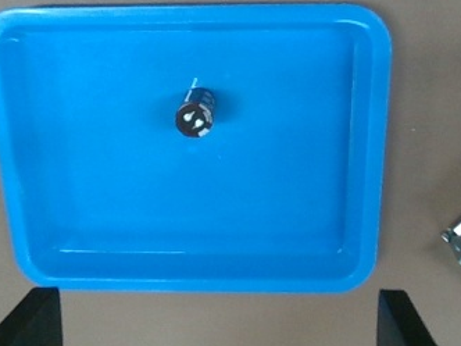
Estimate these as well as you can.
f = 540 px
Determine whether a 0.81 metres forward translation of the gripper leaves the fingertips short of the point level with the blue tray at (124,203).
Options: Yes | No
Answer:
No
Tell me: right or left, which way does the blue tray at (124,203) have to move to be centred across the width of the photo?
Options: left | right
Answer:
right
